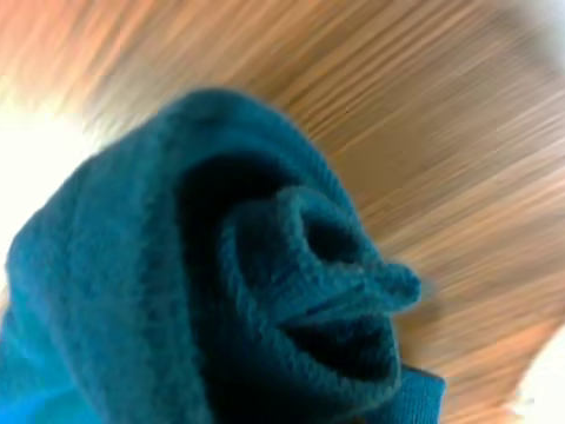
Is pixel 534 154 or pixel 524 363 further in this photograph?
pixel 524 363

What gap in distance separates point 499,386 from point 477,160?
2.79 inches

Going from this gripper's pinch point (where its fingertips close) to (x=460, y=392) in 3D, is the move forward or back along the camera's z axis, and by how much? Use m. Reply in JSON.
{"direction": "forward", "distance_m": 0.023}

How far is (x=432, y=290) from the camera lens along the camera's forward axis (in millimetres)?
104

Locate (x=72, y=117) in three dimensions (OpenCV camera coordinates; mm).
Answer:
(-55, -25, 97)

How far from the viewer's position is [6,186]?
108mm

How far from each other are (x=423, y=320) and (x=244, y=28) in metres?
0.089

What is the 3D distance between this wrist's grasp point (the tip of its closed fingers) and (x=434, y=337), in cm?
5.0

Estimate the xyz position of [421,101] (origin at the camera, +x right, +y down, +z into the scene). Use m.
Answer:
(0.031, -0.024, 0.086)

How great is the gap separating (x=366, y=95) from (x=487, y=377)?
8.9 cm

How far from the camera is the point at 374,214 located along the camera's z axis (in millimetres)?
98

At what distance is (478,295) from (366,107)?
0.058m

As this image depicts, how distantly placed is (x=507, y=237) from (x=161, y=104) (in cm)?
9.1

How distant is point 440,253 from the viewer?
10.0 centimetres

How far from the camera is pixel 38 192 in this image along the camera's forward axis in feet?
0.354

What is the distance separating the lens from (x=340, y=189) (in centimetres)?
9.4

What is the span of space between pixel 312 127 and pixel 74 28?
61mm

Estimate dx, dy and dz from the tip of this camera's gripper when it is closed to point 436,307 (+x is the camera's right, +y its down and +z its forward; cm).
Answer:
(4.6, -0.8, 1.2)

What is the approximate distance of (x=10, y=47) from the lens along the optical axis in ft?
0.302

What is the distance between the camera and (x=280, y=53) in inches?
3.35

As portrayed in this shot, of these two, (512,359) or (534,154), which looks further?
(512,359)

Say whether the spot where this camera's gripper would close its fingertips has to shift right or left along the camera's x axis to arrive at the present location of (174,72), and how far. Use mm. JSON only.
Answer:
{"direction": "left", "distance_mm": 22}

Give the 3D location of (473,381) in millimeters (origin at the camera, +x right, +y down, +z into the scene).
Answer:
(57, 50, 115)

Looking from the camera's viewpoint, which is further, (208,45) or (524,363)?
(524,363)

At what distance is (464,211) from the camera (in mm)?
94
